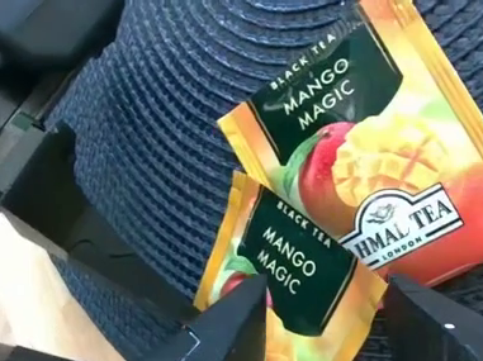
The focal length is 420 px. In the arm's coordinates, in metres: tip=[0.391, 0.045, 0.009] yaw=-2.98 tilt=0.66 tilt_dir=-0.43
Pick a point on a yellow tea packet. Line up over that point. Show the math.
Yellow tea packet: at (363, 137)
Going straight down, the gripper lands at: (351, 292)
Error right in the picture ~ 0.003 m
Error up in the picture ~ 0.044 m
Picture right, in the arm's axes = (cos(yaw), sin(yaw)) = (cos(-2.98), sin(-2.98)) = (-0.987, -0.161)
Picture up, in the arm's axes = (-sin(yaw), cos(yaw)) = (0.161, -0.987)
Move = error right * picture right + error up * picture up = 0.003 * (-0.987, -0.161) + 0.044 * (0.161, -0.987) = (0.004, -0.044) m
Goal = tip + move = (0.391, 0.045) + (0.004, -0.044) = (0.395, 0.001) m
Distance to move = sqrt(0.004**2 + (-0.044)**2) = 0.044 m
Already lined up (within 0.02 m)? 0.044 >= 0.02, so no
